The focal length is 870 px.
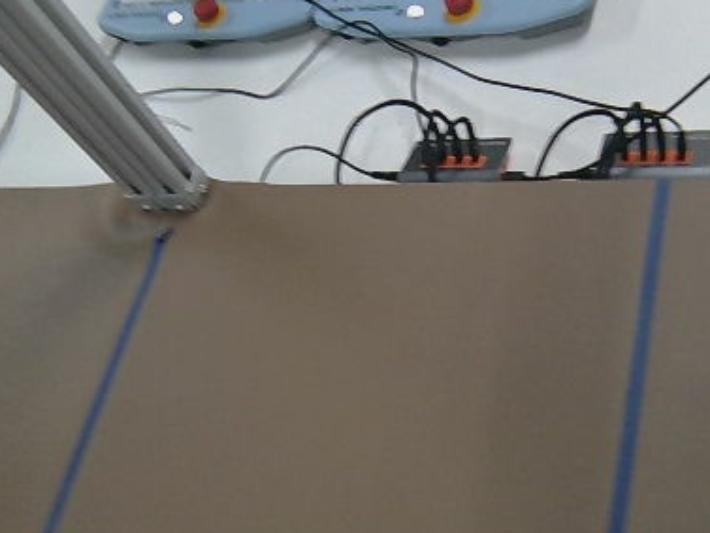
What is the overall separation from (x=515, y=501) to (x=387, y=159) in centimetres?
41.2

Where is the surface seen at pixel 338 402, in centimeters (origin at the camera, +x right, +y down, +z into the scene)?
(-1.2, 9.4, 60.3)

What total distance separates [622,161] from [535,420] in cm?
26.4

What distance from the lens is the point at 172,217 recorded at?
0.754 meters

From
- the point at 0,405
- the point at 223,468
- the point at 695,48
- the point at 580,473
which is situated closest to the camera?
the point at 580,473

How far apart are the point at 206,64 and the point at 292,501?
1.981 ft

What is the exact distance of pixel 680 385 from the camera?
52.2cm

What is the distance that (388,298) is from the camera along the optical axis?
633 millimetres

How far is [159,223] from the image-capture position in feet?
2.482

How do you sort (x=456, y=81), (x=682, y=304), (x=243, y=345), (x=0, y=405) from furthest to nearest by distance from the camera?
(x=456, y=81), (x=0, y=405), (x=243, y=345), (x=682, y=304)

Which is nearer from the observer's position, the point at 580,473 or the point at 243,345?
the point at 580,473

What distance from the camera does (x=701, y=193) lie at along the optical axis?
585mm

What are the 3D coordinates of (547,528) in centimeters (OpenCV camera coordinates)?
(11.5, 15.6, 50.6)

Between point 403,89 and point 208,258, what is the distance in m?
0.296

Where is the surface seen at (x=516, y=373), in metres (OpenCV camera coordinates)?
(0.107, 0.071, 0.566)

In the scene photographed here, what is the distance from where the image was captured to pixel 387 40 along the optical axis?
91.2cm

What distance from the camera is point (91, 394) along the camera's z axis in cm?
68.7

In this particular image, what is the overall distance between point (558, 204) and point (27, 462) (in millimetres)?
445

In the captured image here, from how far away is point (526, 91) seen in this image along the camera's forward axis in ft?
2.703

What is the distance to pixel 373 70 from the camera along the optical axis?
0.917m

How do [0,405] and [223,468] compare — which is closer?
[223,468]

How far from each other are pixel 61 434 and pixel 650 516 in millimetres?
439

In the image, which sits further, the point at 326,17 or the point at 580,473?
the point at 326,17
